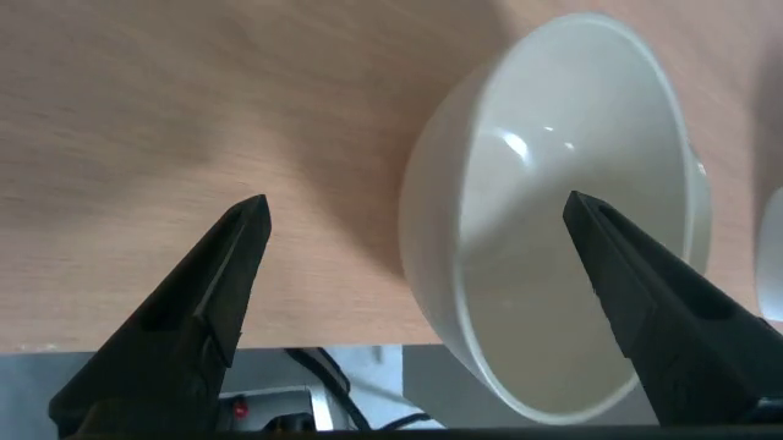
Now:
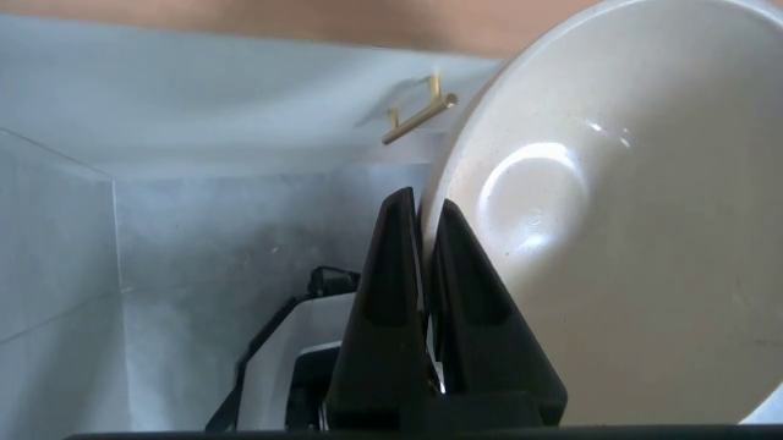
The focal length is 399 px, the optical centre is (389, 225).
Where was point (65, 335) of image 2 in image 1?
out of view
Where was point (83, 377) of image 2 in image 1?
out of view
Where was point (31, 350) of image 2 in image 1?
out of view
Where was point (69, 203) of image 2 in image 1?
out of view
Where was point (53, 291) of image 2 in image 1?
out of view
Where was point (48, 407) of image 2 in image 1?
out of view
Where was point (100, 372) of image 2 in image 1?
out of view
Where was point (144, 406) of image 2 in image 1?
out of view
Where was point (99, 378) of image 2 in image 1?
out of view
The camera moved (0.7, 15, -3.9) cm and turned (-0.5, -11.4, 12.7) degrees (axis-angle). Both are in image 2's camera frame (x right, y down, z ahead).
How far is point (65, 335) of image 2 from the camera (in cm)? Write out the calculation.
Match in image 1: out of view, so can't triangulate
Depth ≈ 55.2 cm
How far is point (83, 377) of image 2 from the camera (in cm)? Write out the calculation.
Match in image 1: out of view, so can't triangulate
Depth ≈ 60.6 cm
